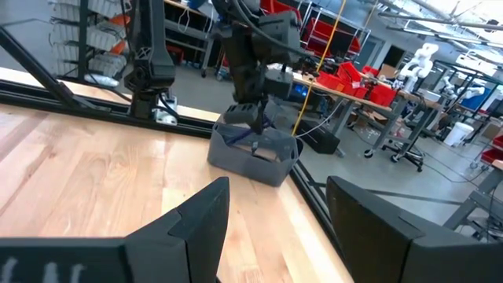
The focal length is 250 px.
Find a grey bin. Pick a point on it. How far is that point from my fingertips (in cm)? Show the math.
Where the fingertips would meet: at (277, 185), depth: about 10.9 cm
Grey bin: at (266, 168), depth: about 52.9 cm
Forward = object depth - fingertip depth = 52.9 - 10.9 = 42.0 cm
Right of the fingertips: about 1.7 cm
Down from the fingertips: about 3.6 cm
Total distance = sqrt(forward^2 + right^2 + down^2) = sqrt(42.0^2 + 1.7^2 + 3.6^2) = 42.2 cm
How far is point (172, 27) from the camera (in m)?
3.546
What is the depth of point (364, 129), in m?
4.305
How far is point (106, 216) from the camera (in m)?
0.348
